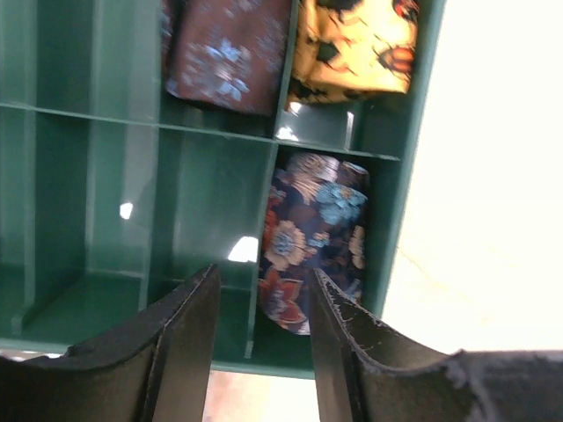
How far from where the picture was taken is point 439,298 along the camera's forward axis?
0.926ft

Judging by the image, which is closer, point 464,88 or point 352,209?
point 352,209

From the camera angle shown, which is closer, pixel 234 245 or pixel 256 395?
pixel 234 245

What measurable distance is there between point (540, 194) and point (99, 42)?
31.3 centimetres

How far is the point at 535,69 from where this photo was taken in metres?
0.251

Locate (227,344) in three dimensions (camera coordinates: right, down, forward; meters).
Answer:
(-0.030, 0.073, 0.206)

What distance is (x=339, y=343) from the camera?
80 mm

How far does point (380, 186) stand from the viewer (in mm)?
188

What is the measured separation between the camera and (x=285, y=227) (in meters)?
0.179

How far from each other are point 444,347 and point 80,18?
1.093 feet

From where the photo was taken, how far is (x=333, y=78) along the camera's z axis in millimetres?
166

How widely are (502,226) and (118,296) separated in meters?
0.270

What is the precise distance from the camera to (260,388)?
290 millimetres

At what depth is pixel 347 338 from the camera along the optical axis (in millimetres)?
79

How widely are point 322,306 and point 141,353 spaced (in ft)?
0.177

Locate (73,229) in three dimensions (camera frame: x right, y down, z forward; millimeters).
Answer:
(-131, 12, 238)

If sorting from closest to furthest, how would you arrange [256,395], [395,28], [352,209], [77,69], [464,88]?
[395,28]
[352,209]
[77,69]
[464,88]
[256,395]
